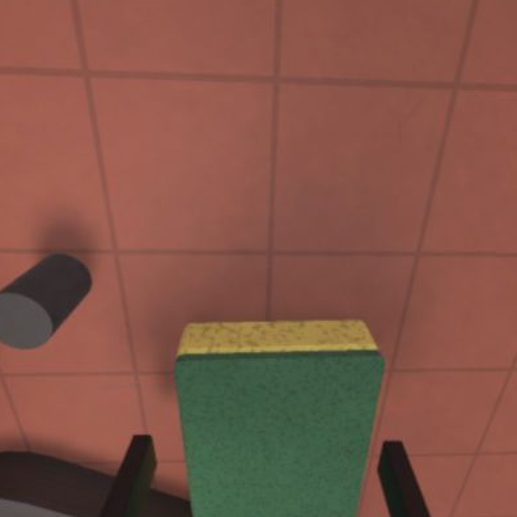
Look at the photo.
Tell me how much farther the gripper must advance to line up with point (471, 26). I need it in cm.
Around 3.3 cm to go.

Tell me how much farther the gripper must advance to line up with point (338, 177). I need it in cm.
Around 3.0 cm to go.

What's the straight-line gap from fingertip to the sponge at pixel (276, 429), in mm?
Around 11 mm, I'd say.

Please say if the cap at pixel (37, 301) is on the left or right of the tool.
Pretty sure it's left.

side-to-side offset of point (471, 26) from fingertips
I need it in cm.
Best guess: 5.9 cm right.

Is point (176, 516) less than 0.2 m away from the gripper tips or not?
yes

